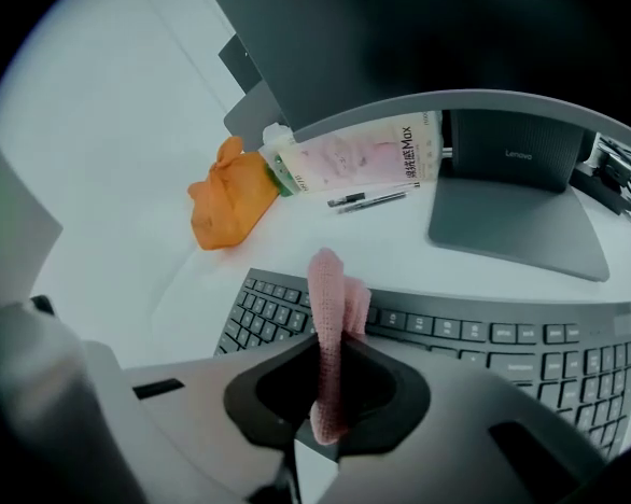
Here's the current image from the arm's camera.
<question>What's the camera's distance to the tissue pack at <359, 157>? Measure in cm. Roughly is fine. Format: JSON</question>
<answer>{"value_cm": 22}</answer>
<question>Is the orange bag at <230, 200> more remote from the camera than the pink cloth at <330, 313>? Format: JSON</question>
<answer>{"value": true}</answer>
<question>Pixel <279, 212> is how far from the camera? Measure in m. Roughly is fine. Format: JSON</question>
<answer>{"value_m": 0.35}</answer>
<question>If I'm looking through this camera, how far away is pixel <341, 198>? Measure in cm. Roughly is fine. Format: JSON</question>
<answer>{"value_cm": 26}</answer>
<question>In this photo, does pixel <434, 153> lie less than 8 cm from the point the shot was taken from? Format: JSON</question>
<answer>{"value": false}</answer>
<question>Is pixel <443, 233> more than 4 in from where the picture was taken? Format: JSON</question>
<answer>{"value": true}</answer>
